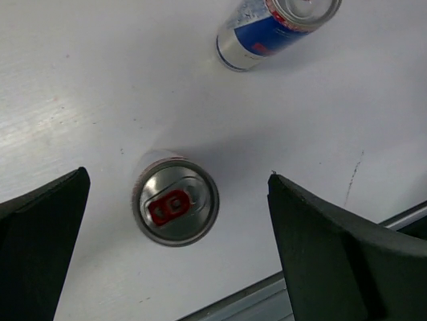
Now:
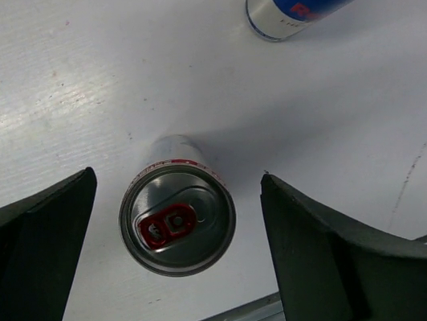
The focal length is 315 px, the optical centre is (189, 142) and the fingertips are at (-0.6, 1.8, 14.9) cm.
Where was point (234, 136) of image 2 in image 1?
[210, 149]
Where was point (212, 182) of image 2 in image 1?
[201, 173]
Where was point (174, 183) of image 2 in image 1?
[173, 175]
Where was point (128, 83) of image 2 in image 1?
[120, 105]
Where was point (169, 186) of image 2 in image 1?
[169, 177]
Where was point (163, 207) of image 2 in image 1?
[165, 193]
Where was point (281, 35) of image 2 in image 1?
[245, 66]
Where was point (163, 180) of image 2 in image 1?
[164, 173]
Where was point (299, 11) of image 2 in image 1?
[258, 48]
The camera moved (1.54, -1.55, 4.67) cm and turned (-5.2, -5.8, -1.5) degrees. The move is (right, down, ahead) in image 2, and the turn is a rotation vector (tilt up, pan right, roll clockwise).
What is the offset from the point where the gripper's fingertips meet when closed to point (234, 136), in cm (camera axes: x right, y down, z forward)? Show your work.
Match in image 1: (210, 149)
Lens distortion: small
Without the rotation = (210, 149) rotated by (5.2, 5.8, 1.5) degrees = (243, 121)
Disparity in y = 121 − 136 = -15 px
Pixels from centre = 121 − 142 = -21 px
Depth = (focal length × move down − pixels from centre × move ahead) / disparity = (315 × (-1.55) − (-21) × 4.67) / (-15) = (-488.25 − (-98.07)) / (-15) = -390.18 / (-15) = 26.0 cm
Right of the camera = (x − centre x) × depth / focal length = (234 − 189) × 26.0 / 315 = 3.7 cm
Down from the camera = (y − centre y) × depth / focal length = (136 − 142) × 26.0 / 315 = -0.5 cm
Offset = (right, down, depth) − fingertips = (3.7, -0.5, 26.0) − (-0.6, 1.8, 14.9) = (4.3, -2.3, 11.1) cm
Between the fingers? no
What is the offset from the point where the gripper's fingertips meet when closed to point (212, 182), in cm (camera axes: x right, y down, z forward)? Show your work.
Match in image 1: (201, 173)
Lens distortion: small
Without the rotation = (201, 173) rotated by (5.2, 5.8, 1.5) degrees = (233, 145)
Disparity in y = 145 − 182 = -37 px
Pixels from centre = 145 − 142 = 3 px
Depth = (focal length × move down − pixels from centre × move ahead) / disparity = (315 × (-1.55) − 3 × 4.67) / (-37) = (-488.25 − 14.01) / (-37) = -502.26 / (-37) = 13.6 cm
Right of the camera = (x − centre x) × depth / focal length = (212 − 189) × 13.6 / 315 = 1.0 cm
Down from the camera = (y − centre y) × depth / focal length = (182 − 142) × 13.6 / 315 = 1.7 cm
Offset = (right, down, depth) − fingertips = (1.0, 1.7, 13.6) − (-0.6, 1.8, 14.9) = (1.6, -0.1, -1.3) cm
Between the fingers? maybe
